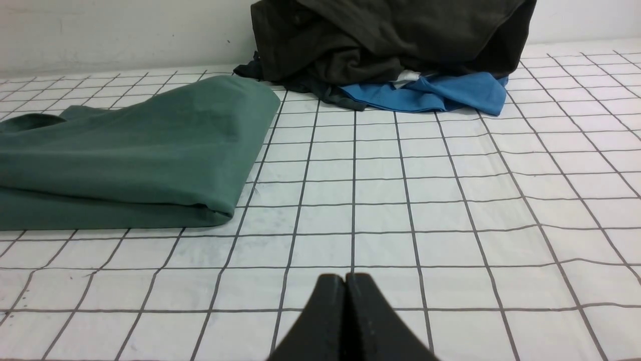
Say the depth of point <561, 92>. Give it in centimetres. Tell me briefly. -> The z-distance from the camera to point <561, 92> is 56.9 cm.
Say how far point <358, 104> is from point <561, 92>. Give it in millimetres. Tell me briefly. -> Between point <358, 104> and point <561, 92>, the distance is 254 mm.
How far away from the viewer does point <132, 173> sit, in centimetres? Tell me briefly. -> The z-distance from the camera to point <132, 173> is 39.5 cm.
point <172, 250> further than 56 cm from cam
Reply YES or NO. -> NO
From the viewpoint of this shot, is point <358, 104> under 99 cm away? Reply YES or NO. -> YES
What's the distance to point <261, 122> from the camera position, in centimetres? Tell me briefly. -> Looking through the camera, point <261, 122> is about 49.6 cm away.
